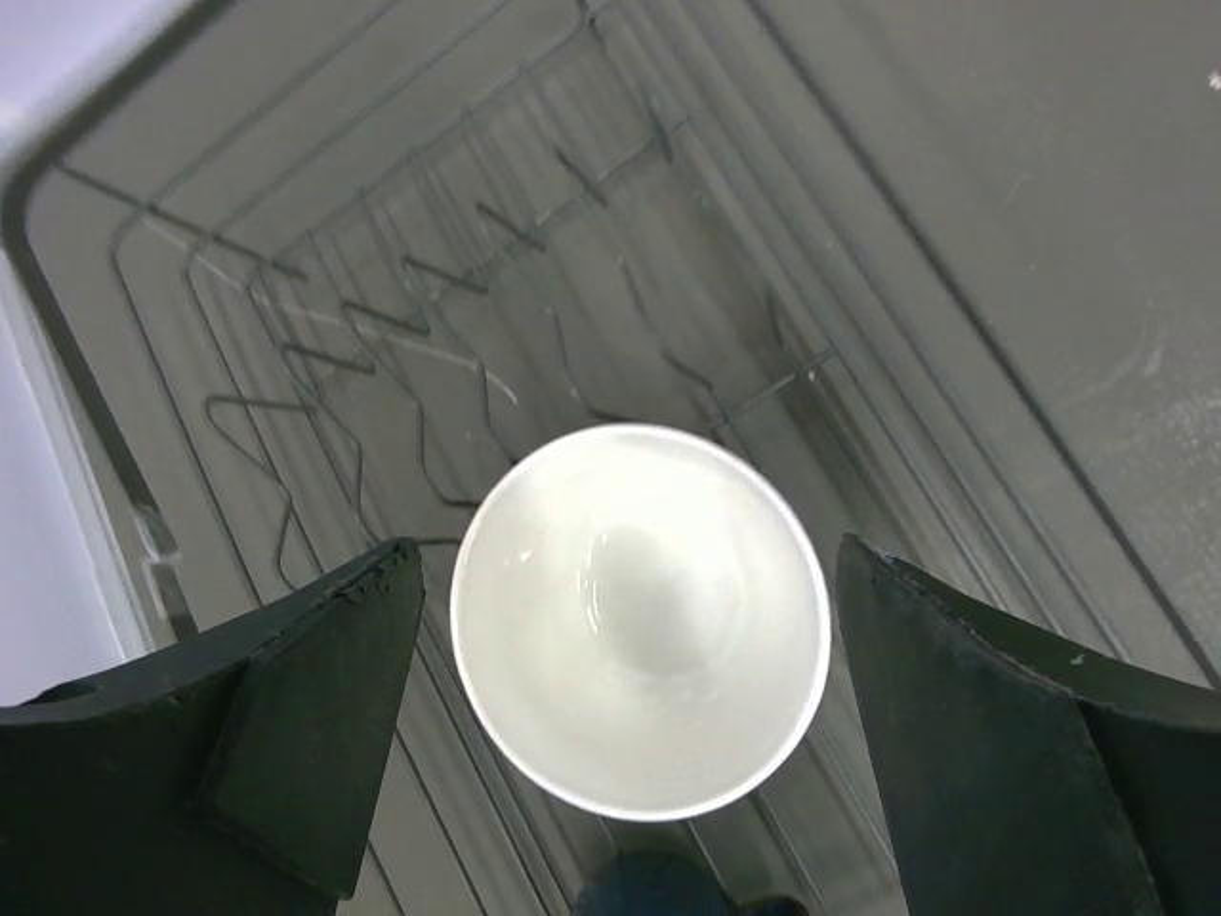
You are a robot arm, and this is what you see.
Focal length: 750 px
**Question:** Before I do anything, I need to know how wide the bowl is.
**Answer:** Close to 11.4 centimeters.

